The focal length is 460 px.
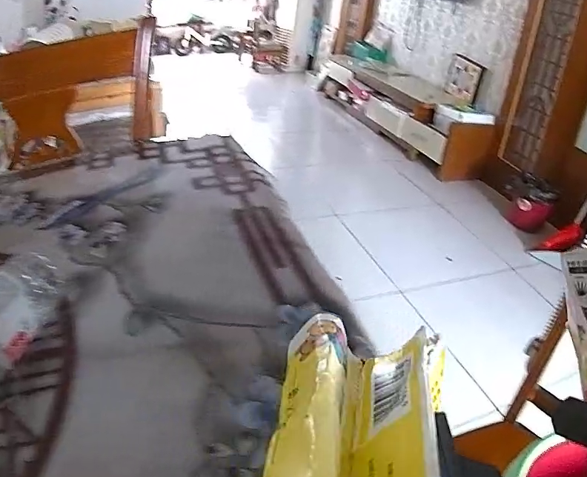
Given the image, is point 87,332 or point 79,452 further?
point 87,332

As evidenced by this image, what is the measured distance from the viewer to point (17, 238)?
18.94 inches

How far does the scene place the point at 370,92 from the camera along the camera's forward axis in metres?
3.240

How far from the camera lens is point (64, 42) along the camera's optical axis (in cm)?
64.4

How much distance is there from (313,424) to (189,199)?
488 mm

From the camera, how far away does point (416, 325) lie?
1489 millimetres

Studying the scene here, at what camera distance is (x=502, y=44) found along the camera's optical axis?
2.400m

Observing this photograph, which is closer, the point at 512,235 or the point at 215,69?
the point at 512,235

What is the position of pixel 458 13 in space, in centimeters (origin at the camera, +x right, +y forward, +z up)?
(103.9, 274.0, 159.9)

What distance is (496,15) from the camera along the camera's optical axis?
2.401m

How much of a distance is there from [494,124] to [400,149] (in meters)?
0.672

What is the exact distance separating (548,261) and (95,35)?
1970 millimetres

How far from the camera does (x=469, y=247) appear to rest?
1.953m

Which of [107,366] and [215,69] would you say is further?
[215,69]

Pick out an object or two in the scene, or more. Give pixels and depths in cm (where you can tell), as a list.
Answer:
- patterned table [146, 381]: 31.4 cm
- low cabinet [418, 107]: 272.5 cm
- broom [563, 238]

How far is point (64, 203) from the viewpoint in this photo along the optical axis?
21.66 inches

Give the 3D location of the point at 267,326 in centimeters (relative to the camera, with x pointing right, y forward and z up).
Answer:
(-2.2, 37.1, -7.1)

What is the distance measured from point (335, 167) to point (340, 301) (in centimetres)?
225.7
